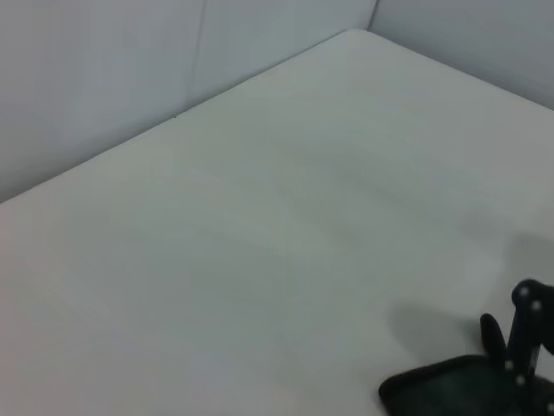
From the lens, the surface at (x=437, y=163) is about 0.705 meters away.
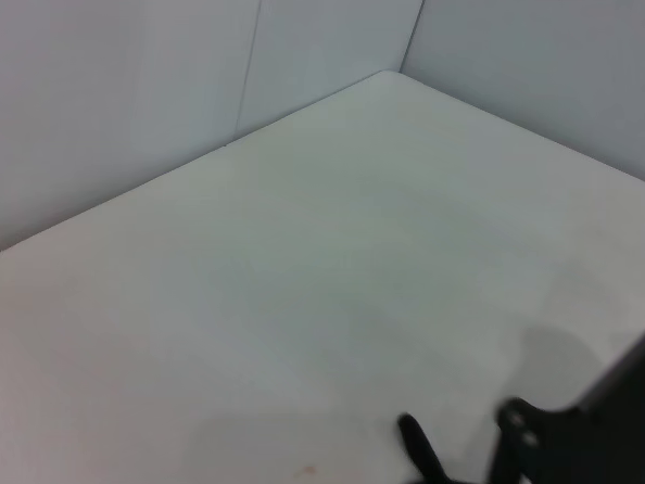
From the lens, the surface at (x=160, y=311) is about 0.444 meters away.
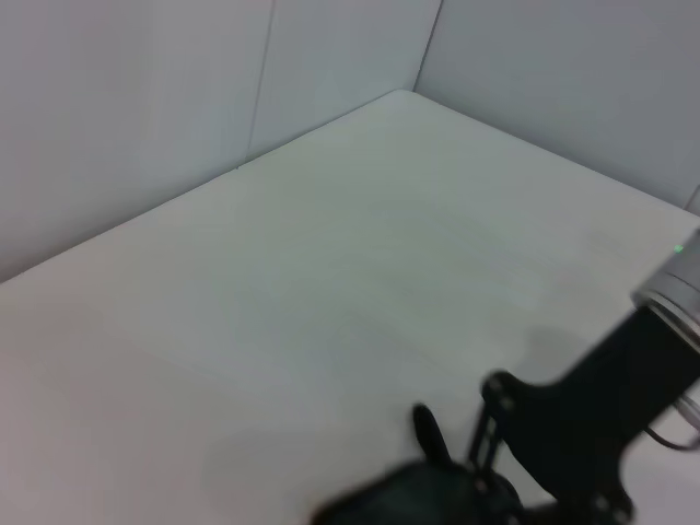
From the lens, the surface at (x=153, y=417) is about 0.388 meters away.
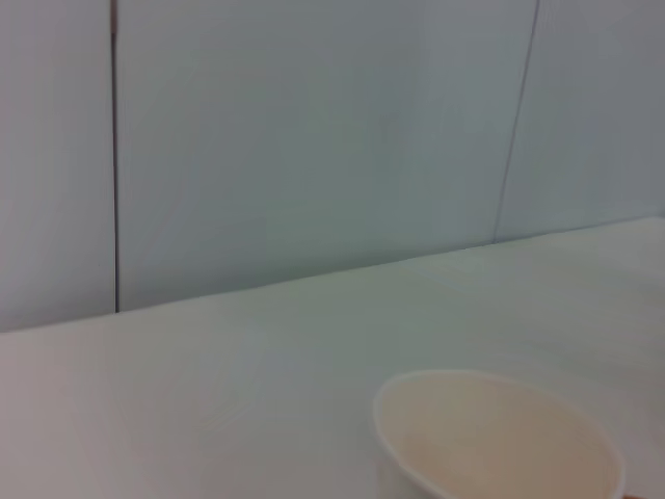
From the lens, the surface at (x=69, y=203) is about 0.394 meters away.
